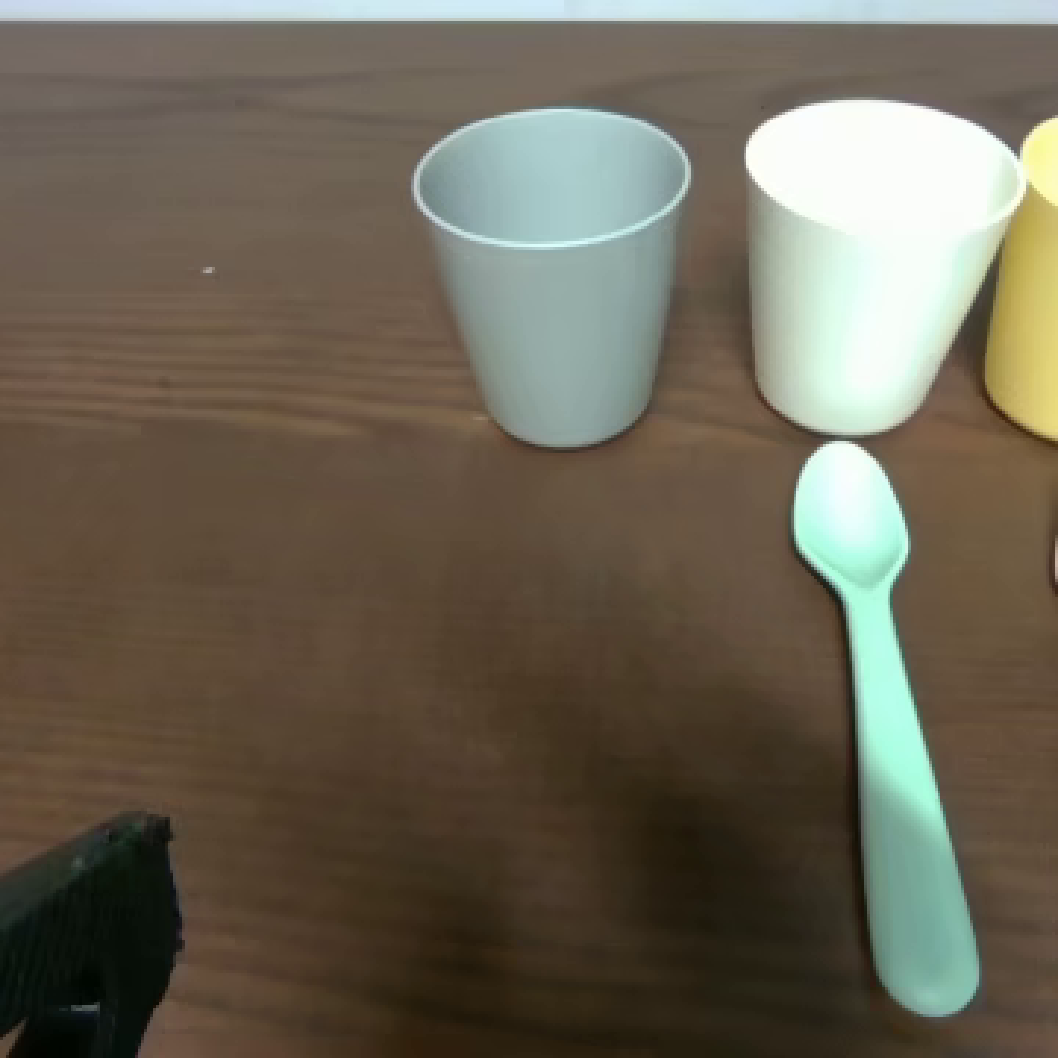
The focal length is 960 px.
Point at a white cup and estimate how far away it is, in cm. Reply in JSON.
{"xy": [883, 177], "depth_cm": 30.4}
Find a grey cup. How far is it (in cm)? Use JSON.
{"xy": [548, 186], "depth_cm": 30.1}
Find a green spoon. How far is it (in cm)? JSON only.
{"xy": [850, 518], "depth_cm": 28.1}
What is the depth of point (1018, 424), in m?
0.314
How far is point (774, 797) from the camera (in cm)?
23.2
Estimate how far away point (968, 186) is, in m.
0.287
